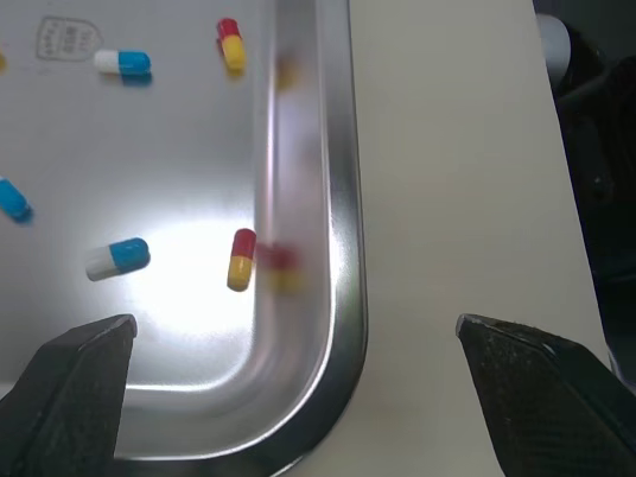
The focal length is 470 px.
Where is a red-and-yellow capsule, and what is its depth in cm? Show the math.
Position in the image: (245, 242)
Opposite edges: (236, 291), (246, 229)
Span in the image = sqrt((246 - 236)**2 + (291 - 229)**2) = 63 px
Physical span ~ 2.1 cm
Depth = focal length * physical span / span in the image = 470 * 2.1 / 63 = 15.7 cm
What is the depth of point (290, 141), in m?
0.168
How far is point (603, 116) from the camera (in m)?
0.298
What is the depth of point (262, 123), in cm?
17.5
